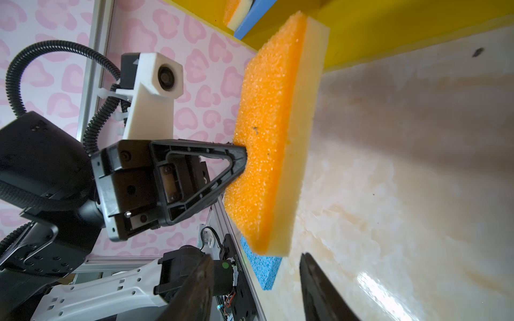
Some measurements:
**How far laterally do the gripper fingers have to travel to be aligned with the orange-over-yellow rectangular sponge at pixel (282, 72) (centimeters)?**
Right by 1.6 cm

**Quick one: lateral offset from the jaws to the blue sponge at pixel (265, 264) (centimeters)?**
Right by 1.8 cm

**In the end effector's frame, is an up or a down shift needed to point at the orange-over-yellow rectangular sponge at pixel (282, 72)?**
Up

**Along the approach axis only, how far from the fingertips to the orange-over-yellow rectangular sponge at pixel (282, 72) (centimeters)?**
Around 4.1 cm

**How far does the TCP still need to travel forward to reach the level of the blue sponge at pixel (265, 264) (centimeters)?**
Around 13.2 cm

